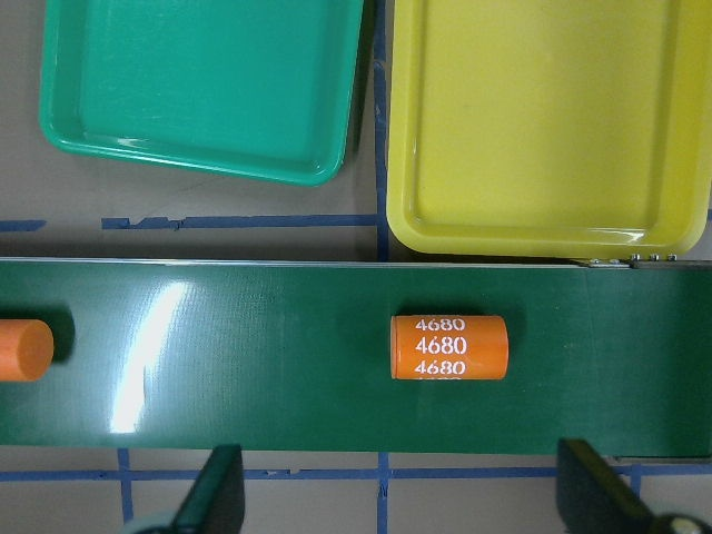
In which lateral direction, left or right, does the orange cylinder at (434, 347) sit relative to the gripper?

Confirmed: right.

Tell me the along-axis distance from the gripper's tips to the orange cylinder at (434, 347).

Approximately 20.8 cm.

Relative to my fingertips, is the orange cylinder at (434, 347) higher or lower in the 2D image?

The orange cylinder at (434, 347) is higher in the 2D image.

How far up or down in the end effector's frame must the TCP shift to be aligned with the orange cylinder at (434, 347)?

Shift 2.3 cm down.

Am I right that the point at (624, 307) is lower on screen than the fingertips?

No.

